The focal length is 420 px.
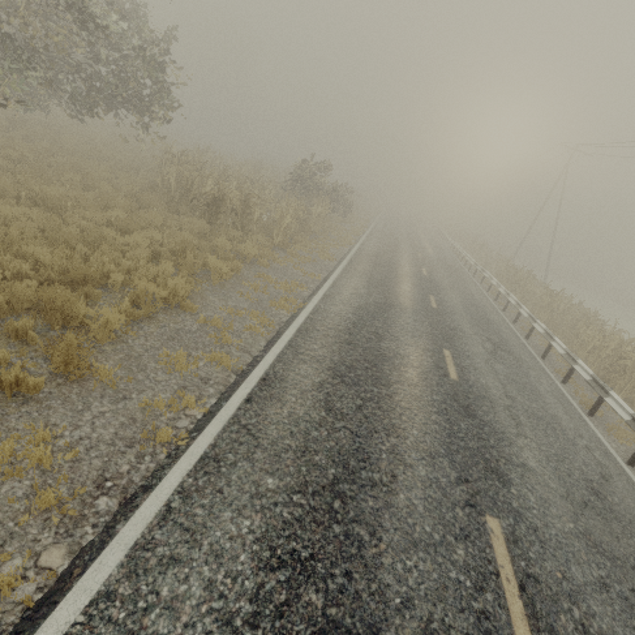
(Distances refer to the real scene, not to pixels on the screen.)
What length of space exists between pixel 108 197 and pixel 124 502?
10456mm

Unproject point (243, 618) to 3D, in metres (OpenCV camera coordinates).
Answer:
(-0.57, 2.32, 3.22)

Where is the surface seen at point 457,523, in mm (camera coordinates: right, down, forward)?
(1649, 2439, 4986)

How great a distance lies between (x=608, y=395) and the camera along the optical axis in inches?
402

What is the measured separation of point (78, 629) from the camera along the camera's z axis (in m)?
2.83

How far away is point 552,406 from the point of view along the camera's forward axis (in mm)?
10022

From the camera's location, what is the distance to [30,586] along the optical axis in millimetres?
3073

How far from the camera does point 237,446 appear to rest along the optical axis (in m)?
4.97

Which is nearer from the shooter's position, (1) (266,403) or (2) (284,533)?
(2) (284,533)

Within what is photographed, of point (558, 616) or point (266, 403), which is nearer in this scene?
point (558, 616)

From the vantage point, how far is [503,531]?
5153 millimetres

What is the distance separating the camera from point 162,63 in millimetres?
15698

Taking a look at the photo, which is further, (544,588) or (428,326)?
(428,326)

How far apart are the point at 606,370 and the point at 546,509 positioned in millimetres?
10777

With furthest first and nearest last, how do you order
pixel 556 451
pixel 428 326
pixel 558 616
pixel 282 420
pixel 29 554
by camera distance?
pixel 428 326 → pixel 556 451 → pixel 282 420 → pixel 558 616 → pixel 29 554

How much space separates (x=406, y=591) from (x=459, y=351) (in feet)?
26.1

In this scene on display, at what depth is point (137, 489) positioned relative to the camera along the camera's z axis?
411 cm

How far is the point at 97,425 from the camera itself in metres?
4.72

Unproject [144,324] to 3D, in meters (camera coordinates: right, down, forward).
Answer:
(-2.99, 0.11, 7.14)

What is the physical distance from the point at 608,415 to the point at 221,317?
10.8 metres

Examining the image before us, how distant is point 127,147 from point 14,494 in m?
25.3

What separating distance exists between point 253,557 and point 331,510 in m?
1.08

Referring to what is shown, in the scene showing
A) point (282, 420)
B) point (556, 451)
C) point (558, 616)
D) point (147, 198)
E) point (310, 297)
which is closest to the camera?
point (558, 616)
